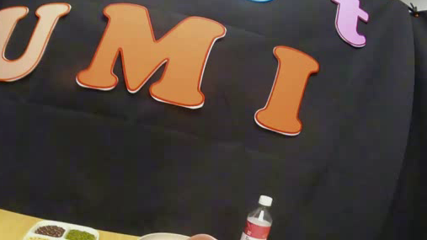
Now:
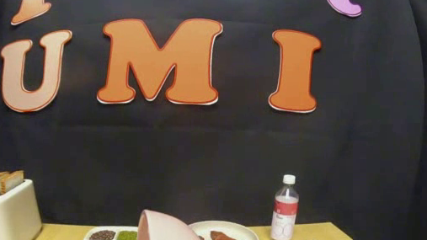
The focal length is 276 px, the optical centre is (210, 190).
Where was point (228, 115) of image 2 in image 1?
[210, 124]
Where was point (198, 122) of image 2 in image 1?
[177, 125]
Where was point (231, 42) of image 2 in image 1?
[230, 48]
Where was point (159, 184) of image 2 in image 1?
[121, 184]
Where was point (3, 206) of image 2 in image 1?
out of view
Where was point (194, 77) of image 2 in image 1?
[183, 77]
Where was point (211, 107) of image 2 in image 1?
[194, 111]
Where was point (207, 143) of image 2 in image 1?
[181, 149]
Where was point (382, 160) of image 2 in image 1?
[356, 193]
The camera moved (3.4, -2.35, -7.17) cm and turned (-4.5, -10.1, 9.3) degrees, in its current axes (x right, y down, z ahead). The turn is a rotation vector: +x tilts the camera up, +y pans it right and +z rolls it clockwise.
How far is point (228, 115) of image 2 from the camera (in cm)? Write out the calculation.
Same point in image 1: (210, 124)
Lens distortion: too large to triangulate
Estimated depth ≈ 77.0 cm
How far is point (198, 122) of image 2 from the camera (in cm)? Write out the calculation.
Same point in image 1: (177, 125)
Lens distortion: too large to triangulate
Estimated depth ≈ 77.0 cm
